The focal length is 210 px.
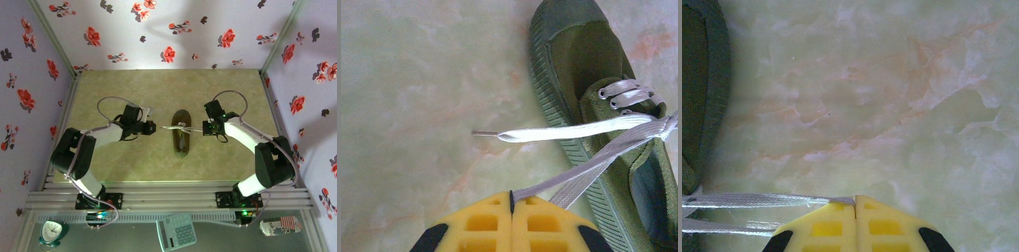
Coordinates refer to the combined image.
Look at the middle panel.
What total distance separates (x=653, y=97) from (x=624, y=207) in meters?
0.083

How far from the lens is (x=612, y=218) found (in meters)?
0.153

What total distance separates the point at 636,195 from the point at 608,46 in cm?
12.0

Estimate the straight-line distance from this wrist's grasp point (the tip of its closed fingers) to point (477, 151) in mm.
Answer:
57

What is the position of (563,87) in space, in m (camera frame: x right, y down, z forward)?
(0.039, -0.027, 0.148)

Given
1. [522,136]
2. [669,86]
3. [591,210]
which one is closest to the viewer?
[522,136]

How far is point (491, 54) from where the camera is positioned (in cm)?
16.5

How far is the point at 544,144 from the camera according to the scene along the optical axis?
0.177m

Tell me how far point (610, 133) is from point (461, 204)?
0.371 ft

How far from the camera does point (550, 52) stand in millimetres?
150

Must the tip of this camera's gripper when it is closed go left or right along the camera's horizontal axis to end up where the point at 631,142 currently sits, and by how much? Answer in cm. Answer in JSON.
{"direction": "right", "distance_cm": 7.0}

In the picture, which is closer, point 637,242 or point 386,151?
point 386,151

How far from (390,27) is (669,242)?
0.248 meters

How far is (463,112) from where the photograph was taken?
14.5 cm

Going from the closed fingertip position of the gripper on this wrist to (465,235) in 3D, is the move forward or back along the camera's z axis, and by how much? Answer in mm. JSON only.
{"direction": "back", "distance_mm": 36}

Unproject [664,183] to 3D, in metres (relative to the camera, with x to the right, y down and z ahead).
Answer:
(0.115, 0.043, 0.152)

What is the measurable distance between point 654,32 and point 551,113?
30.0 cm

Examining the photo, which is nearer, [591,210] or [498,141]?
[498,141]

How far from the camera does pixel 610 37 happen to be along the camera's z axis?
0.170 m

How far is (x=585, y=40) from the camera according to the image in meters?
0.164

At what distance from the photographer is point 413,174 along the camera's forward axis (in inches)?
4.84

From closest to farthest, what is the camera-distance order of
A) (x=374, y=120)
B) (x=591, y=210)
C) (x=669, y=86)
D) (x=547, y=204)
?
(x=547, y=204)
(x=374, y=120)
(x=591, y=210)
(x=669, y=86)

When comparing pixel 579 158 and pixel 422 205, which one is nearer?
pixel 422 205

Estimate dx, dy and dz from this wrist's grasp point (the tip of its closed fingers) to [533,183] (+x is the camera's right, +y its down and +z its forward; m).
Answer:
(0.018, 0.016, 0.070)

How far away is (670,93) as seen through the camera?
0.322m

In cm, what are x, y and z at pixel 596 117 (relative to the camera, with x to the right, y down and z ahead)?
(6.3, -0.6, 14.9)

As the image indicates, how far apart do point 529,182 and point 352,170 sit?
4.55 inches
